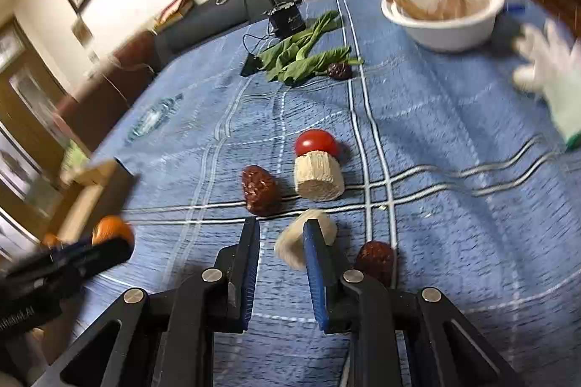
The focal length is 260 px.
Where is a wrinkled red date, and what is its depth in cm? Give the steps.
Location: (260, 186)
Edges: (244, 193), (277, 186)
Span in pixels = √((277 - 244)² + (193 - 186)²) = 34 px
Physical span ≈ 2.5 cm
Distance = focal length × physical span / span in pixels = 260 × 2.5 / 34 = 19.1 cm
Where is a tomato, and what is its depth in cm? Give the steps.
Location: (311, 140)
Edges: (295, 141), (337, 144)
Span in pixels = √((337 - 295)² + (144 - 141)²) = 42 px
Physical span ≈ 3.1 cm
Distance = focal length × physical span / span in pixels = 260 × 3.1 / 42 = 19.2 cm
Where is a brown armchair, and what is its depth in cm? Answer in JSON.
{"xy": [86, 116], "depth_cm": 129.3}
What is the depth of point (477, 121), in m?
0.149
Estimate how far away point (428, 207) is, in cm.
13.3
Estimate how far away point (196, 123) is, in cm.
34.8
